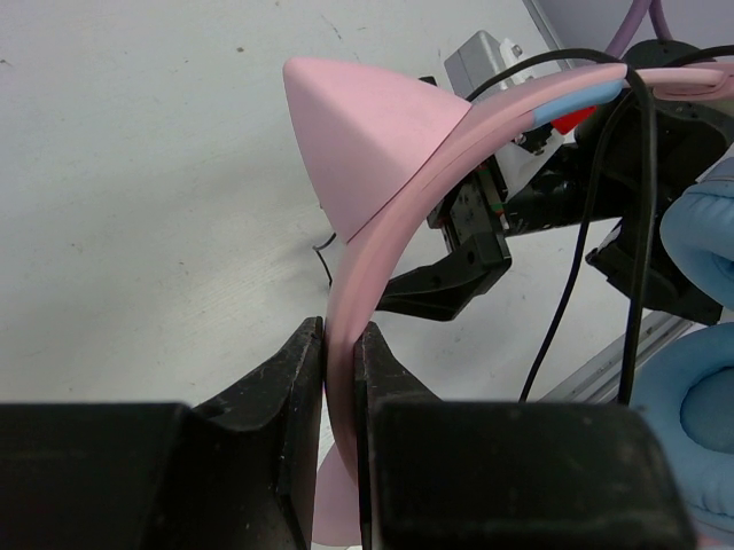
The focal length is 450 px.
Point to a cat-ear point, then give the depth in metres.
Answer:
(367, 138), 0.107 metres

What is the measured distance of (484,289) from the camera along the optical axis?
266 millimetres

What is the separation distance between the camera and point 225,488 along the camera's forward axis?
5.1 cm

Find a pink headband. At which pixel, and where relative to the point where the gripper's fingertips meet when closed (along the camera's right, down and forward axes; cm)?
(379,246), offset (1.0, -2.5, -3.7)

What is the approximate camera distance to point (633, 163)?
242 mm

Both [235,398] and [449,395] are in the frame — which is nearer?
[235,398]

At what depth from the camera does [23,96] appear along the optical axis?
15.39 inches

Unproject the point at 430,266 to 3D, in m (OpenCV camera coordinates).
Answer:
(0.043, -0.008, 0.269)

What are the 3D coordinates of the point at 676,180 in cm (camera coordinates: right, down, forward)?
(17.3, -5.4, 24.2)

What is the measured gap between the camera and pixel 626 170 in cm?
24.8

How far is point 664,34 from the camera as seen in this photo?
247 mm

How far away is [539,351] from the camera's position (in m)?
0.490

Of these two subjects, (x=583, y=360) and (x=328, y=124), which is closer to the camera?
(x=328, y=124)

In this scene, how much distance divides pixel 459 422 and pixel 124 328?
0.410 m

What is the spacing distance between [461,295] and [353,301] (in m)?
0.178

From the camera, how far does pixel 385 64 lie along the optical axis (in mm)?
510

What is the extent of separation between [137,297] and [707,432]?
1.300 feet

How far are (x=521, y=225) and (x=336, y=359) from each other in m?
0.195

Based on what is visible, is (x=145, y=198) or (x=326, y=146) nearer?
(x=326, y=146)
